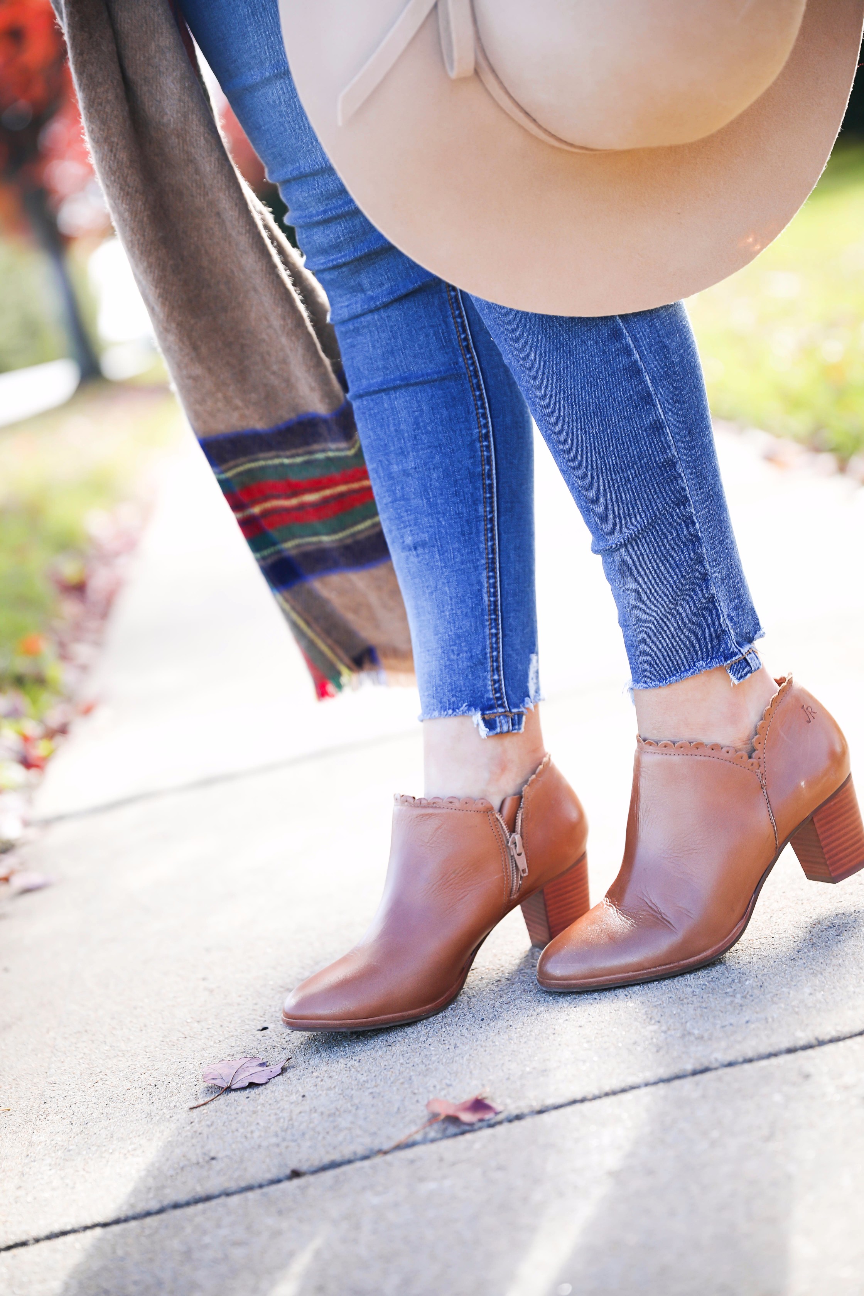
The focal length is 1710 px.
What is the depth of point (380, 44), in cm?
96.9
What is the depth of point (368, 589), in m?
1.392
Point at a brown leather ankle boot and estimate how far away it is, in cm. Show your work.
Pixel: (454, 901)
Opposite edges: (293, 1028), (575, 795)
Size in the image = sqrt((575 - 293)^2 + (1028 - 795)^2) = 366 px
Actual size ≈ 23.0 cm
Depth = focal length * actual size / size in the image = 1710 * 23.0 / 366 = 107.5 cm
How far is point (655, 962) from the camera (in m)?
1.027
